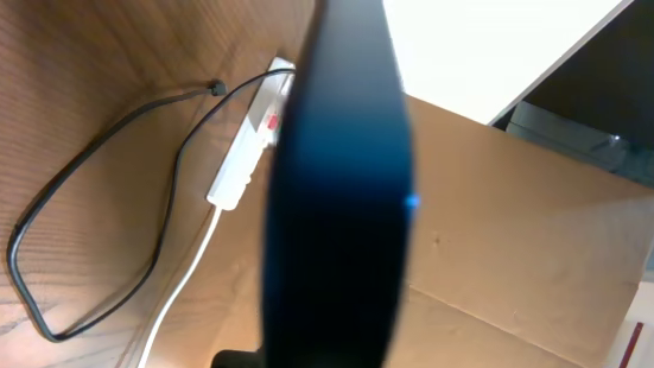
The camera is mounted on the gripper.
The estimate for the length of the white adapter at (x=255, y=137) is 18.7 cm.
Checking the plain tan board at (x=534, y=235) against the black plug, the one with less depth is the black plug.
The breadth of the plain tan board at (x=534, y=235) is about 46.9 cm.
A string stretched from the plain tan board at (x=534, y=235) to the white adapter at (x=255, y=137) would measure 66.4 cm.
